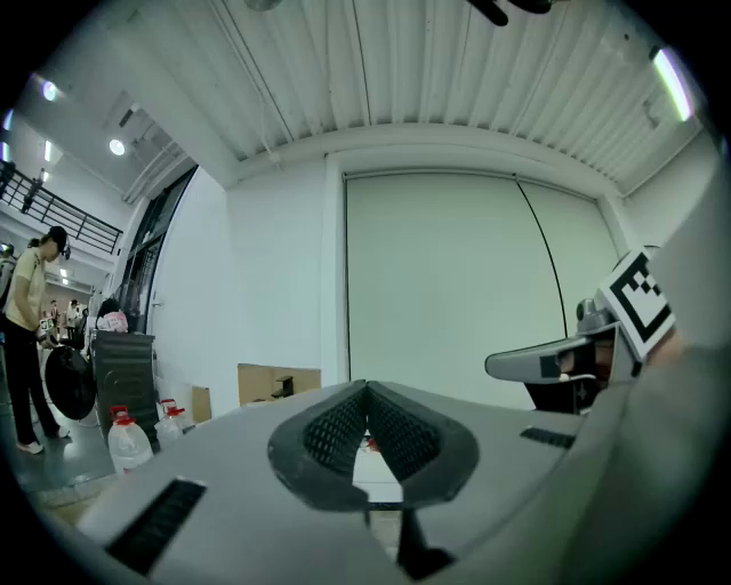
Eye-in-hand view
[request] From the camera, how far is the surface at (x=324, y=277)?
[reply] Close to 101.9cm.
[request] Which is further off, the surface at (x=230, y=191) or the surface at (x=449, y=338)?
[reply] The more distant is the surface at (x=230, y=191).
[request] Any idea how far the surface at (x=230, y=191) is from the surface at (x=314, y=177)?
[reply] My estimate is 103.3cm.
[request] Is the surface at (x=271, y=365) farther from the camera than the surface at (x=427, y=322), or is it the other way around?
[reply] The surface at (x=427, y=322) is the more distant one.
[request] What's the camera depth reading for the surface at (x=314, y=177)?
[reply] Estimated at 125.9cm.
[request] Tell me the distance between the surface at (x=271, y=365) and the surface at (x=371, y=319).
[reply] About 70.6cm apart.
